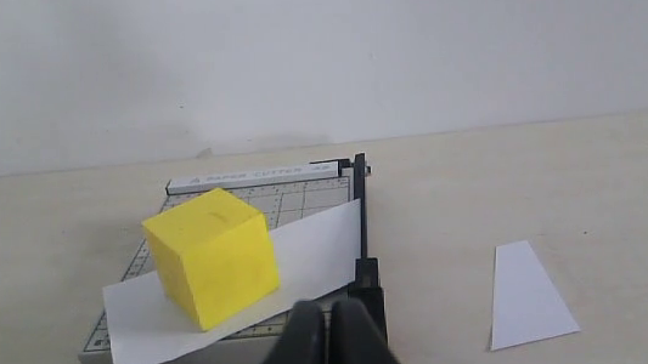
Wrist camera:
Pulling the paper near (x=530, y=310) to centre it in the picture: is the leading edge its right or left side? left
Which direction, left or right, would you tug the yellow cube near (x=212, y=244) to get it nearer the middle of the image? right
